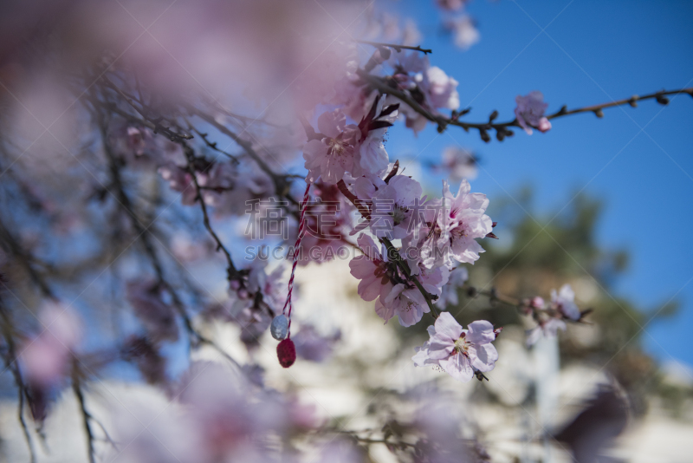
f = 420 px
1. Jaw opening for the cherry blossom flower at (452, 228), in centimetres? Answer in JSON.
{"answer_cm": 3.8}
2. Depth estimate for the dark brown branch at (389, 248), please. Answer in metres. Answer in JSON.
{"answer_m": 0.171}
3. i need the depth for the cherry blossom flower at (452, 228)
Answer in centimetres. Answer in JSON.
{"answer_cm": 17.3}
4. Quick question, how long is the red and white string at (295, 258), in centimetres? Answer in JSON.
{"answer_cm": 6.9}
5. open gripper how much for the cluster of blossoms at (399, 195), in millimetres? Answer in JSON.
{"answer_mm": 61}
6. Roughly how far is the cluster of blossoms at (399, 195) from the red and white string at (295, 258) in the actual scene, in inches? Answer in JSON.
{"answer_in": 2.0}
